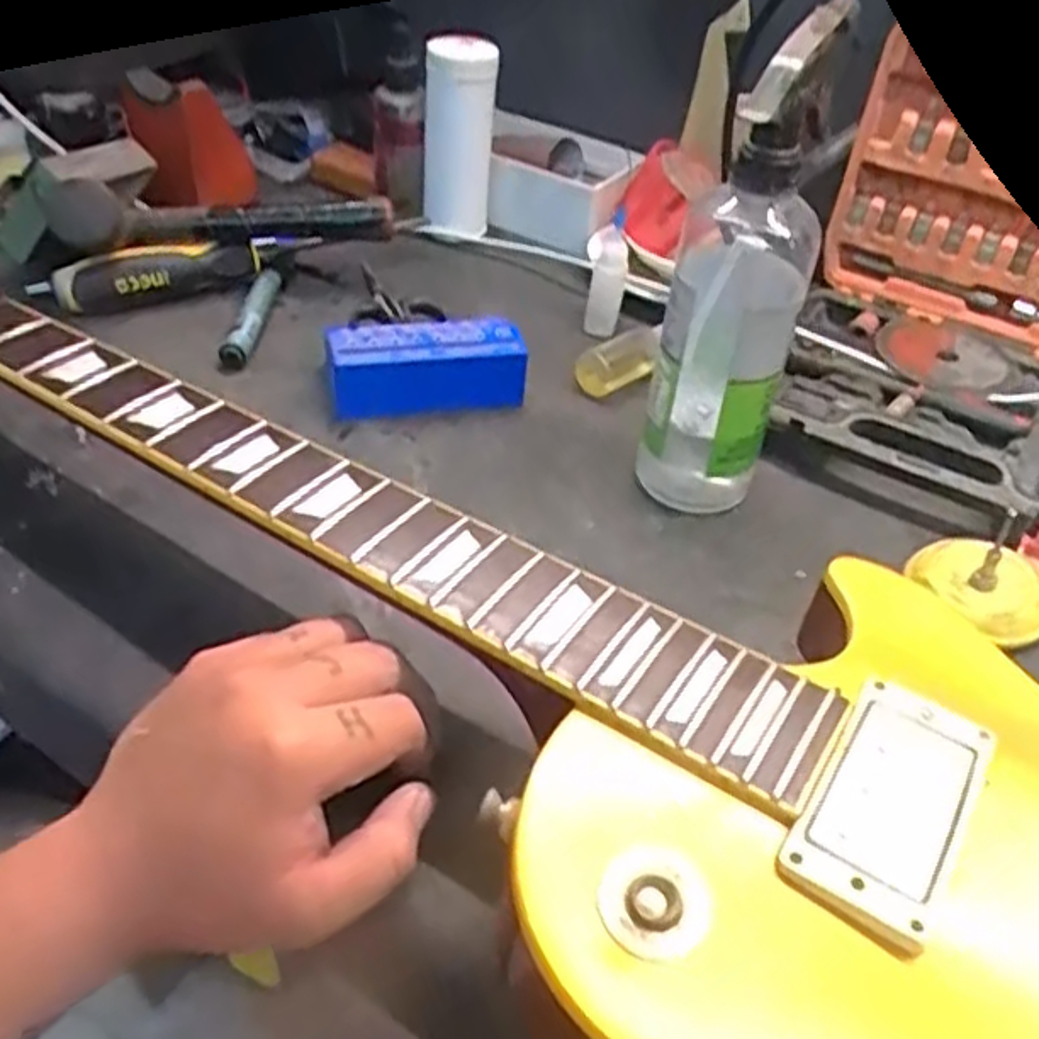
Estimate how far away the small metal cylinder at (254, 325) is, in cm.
64.0
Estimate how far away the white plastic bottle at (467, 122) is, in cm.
73.1
